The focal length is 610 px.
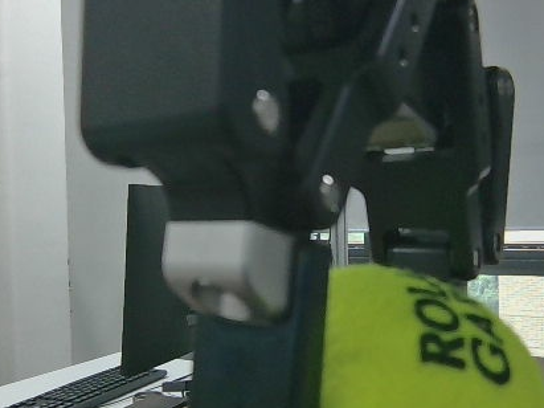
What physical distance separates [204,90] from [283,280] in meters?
0.035

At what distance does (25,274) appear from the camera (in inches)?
93.32

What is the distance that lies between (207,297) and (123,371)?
3.130 feet

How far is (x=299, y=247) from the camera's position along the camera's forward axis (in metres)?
0.107

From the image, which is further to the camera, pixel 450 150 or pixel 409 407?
pixel 450 150

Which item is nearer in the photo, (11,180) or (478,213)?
(478,213)

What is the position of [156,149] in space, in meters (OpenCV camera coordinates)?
(-0.018, -0.008, 0.095)

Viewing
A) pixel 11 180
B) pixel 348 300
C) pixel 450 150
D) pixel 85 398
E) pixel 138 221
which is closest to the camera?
pixel 348 300

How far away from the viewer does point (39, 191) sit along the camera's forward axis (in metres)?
2.343

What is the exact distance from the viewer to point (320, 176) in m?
0.109

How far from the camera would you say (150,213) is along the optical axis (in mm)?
1042

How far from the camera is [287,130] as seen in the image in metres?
0.104

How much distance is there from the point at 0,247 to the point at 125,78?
256.3 centimetres

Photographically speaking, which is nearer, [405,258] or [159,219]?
[405,258]

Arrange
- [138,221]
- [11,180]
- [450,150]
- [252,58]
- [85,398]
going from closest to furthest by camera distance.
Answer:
1. [252,58]
2. [450,150]
3. [138,221]
4. [85,398]
5. [11,180]

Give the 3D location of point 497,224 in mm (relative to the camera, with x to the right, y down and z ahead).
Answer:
(70, 6, 189)

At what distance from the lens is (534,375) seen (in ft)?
0.410

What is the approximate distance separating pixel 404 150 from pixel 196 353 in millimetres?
96

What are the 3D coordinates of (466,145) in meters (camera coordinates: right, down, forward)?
(0.054, -0.016, 0.172)

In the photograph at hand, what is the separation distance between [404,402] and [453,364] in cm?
1.6

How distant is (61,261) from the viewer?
228.9cm

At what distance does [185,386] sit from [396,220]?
44.16 inches

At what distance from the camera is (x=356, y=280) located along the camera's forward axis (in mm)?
123
